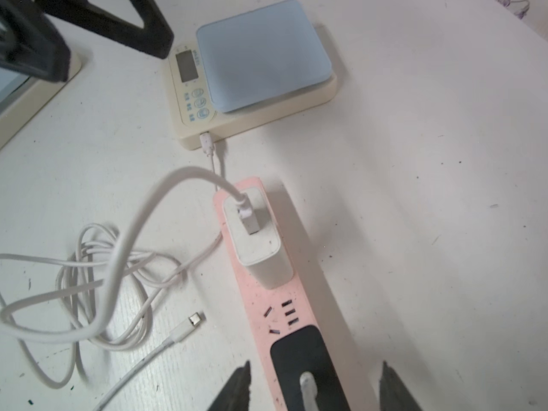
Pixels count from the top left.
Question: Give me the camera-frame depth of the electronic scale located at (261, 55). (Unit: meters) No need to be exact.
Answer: 0.31 meters.

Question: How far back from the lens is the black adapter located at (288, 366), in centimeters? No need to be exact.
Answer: Around 14 centimeters.

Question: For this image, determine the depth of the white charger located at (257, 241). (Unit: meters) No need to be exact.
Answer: That's 0.17 meters.

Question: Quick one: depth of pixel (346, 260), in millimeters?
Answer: I'd say 237 millimeters.

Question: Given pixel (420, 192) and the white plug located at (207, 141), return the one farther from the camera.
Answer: Looks like the white plug located at (207, 141).

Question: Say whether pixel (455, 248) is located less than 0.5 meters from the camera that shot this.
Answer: Yes

